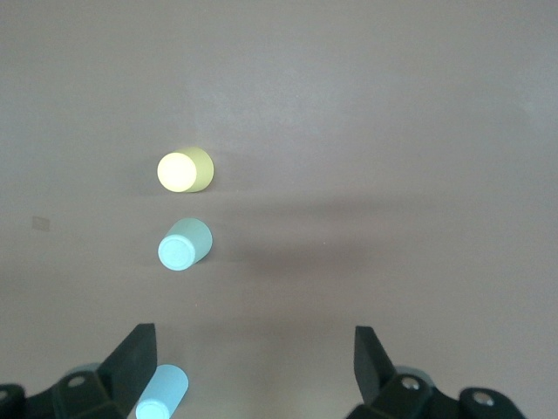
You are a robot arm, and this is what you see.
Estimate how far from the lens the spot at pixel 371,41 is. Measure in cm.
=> 52.6 cm
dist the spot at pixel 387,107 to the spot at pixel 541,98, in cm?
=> 24.9 cm
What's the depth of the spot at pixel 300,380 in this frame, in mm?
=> 630 mm
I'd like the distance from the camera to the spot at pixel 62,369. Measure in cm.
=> 62.9 cm
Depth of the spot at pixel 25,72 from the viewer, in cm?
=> 53.6 cm
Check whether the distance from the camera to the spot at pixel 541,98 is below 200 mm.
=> no
